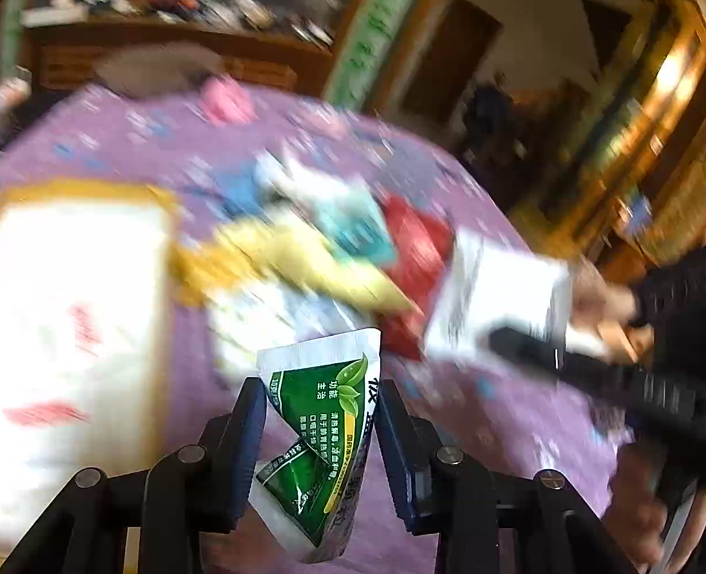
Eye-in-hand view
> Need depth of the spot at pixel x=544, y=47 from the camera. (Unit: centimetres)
307
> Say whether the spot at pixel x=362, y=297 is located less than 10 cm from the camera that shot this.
nope
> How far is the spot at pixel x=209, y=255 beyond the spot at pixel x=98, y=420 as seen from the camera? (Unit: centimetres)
10
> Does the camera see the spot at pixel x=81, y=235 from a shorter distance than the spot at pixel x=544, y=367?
nope
